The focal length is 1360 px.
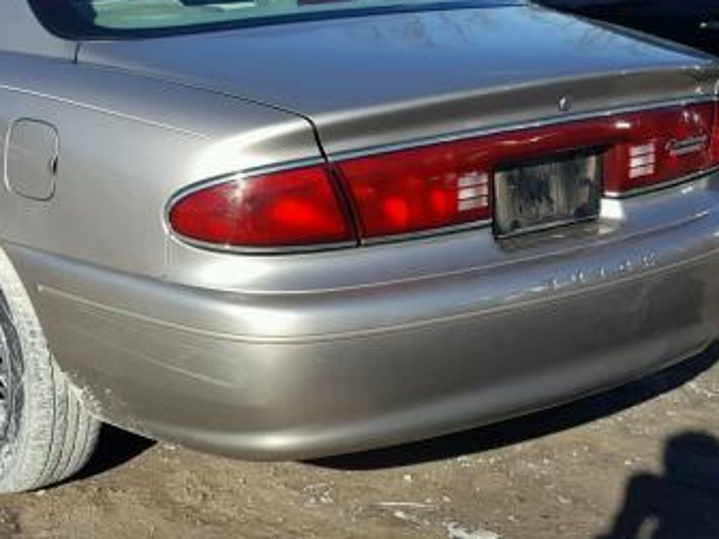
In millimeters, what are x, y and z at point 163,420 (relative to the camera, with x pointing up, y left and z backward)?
(-316, 410, -2841)

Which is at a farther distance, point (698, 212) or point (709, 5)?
point (709, 5)

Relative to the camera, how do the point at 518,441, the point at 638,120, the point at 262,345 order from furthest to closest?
the point at 518,441
the point at 638,120
the point at 262,345

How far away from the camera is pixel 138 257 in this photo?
2.72 meters

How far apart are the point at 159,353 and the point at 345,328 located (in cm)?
39

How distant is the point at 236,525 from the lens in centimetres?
335

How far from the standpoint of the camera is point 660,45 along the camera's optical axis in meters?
3.42

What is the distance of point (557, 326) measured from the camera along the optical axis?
2924mm

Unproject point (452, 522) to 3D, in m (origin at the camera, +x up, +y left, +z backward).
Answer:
(-0.61, -0.22, -3.37)

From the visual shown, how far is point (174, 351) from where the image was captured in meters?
2.71

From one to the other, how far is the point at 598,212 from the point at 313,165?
29.8 inches

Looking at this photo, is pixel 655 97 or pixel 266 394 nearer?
pixel 266 394

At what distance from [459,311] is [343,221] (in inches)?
11.8

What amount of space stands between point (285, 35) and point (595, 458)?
4.73 feet

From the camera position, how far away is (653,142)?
3194 millimetres

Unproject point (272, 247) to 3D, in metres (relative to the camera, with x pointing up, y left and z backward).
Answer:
(0.04, 0.17, -2.66)

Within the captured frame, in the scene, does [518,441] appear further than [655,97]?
Yes

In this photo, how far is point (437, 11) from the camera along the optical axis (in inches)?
137

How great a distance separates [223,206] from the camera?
263 cm

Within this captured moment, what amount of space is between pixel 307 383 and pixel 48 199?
724 mm

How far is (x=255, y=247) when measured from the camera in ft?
8.69

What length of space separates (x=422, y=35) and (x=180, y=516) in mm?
1321

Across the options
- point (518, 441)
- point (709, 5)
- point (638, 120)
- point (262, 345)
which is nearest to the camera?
point (262, 345)
